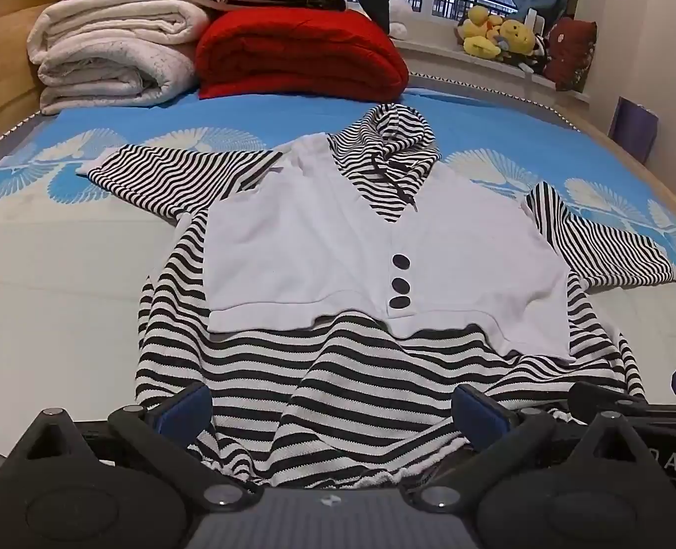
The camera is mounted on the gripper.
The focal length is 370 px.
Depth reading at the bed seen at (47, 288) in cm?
34.5
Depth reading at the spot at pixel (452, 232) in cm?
49.1
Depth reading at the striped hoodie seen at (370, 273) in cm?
40.9
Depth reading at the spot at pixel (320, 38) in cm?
81.9
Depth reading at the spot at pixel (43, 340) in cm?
29.3
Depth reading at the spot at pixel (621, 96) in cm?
113.2
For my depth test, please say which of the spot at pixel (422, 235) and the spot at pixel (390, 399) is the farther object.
spot at pixel (422, 235)
